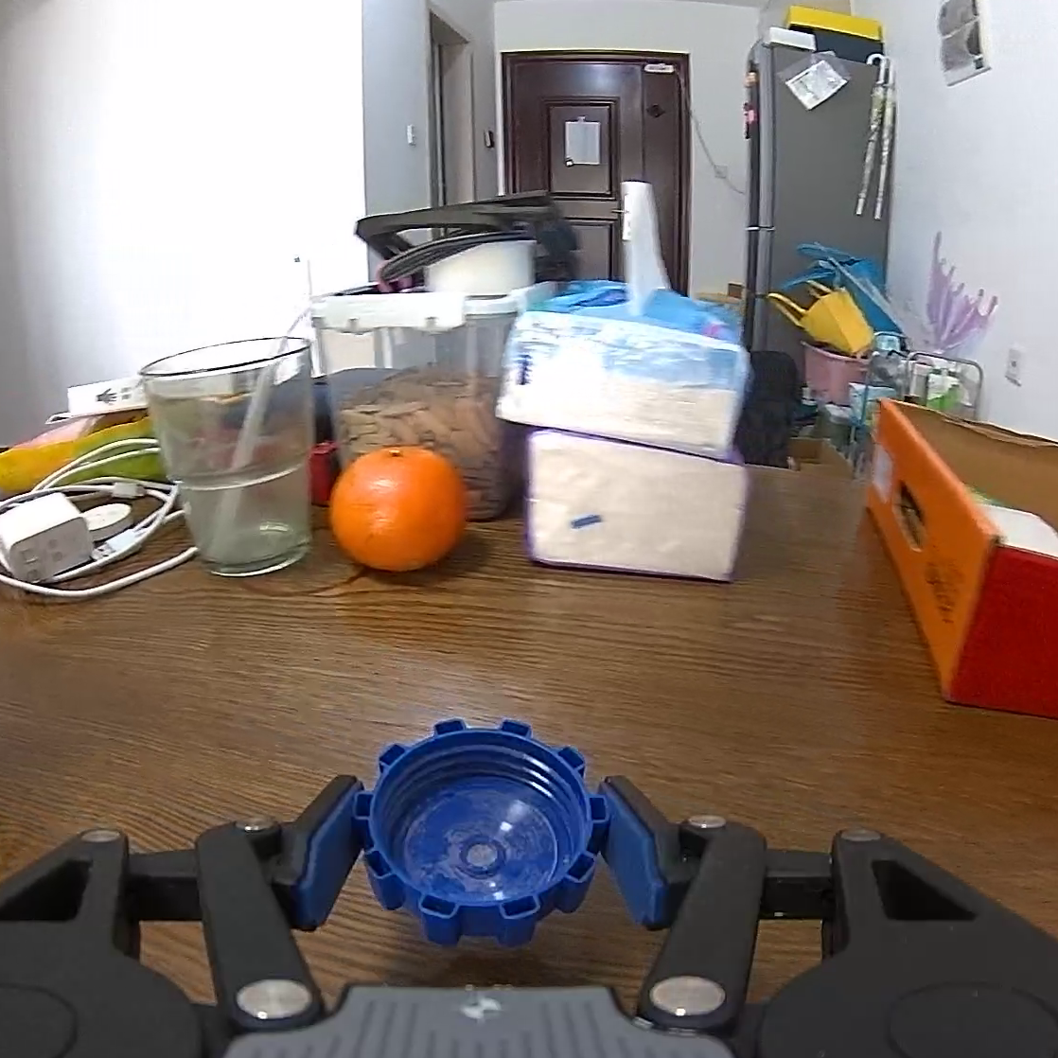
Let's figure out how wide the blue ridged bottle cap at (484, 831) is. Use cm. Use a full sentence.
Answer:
Measured across, the blue ridged bottle cap at (484, 831) comes to 4.6cm.
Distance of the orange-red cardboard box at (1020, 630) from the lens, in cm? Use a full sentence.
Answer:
Looking through the camera, the orange-red cardboard box at (1020, 630) is about 20.9cm away.
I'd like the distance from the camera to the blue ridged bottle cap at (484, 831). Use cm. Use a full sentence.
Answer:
Seen from the camera, the blue ridged bottle cap at (484, 831) lies at a depth of 14.3cm.
